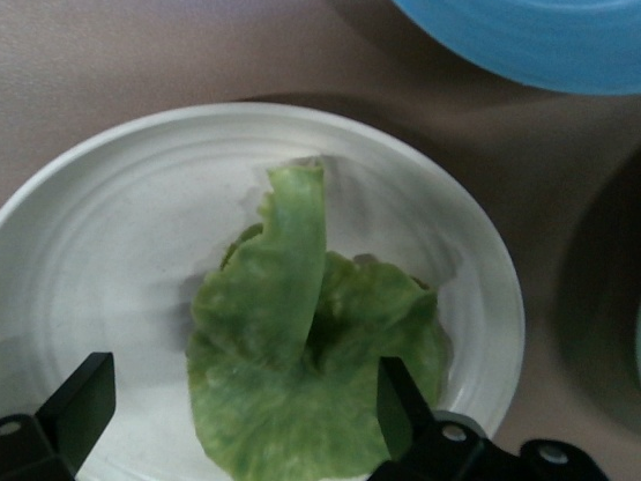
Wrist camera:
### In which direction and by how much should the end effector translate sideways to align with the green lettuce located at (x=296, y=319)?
Right: 0.017 m.

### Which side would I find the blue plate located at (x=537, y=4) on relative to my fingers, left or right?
Right.

